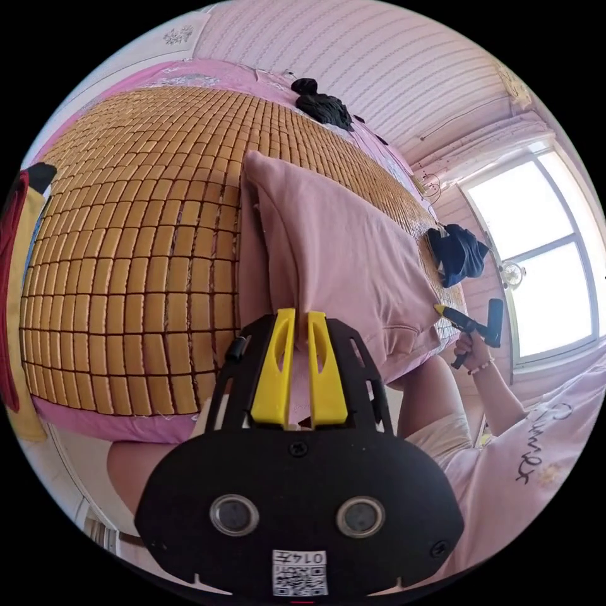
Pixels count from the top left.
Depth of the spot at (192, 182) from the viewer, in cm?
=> 19.0 centimetres.
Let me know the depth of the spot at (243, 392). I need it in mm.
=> 66 millimetres.
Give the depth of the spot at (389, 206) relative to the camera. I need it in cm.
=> 57.3 centimetres.
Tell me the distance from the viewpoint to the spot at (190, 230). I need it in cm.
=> 18.1 centimetres.
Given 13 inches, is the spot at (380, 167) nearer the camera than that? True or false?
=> False.
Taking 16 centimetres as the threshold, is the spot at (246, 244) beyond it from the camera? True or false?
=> True.
